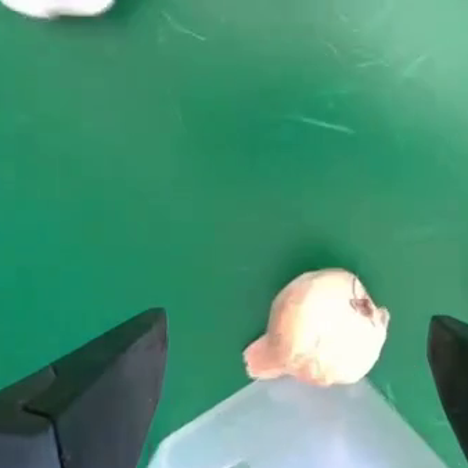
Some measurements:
Operator: how far left right up down to get on the garlic bulb at [319, 346]
Use m. Count left and down as positive.
Robot: -0.01, 0.03
Operator: Estimate how far from the lens the garlic bulb at [319, 346] is. Use m.
Robot: 0.16
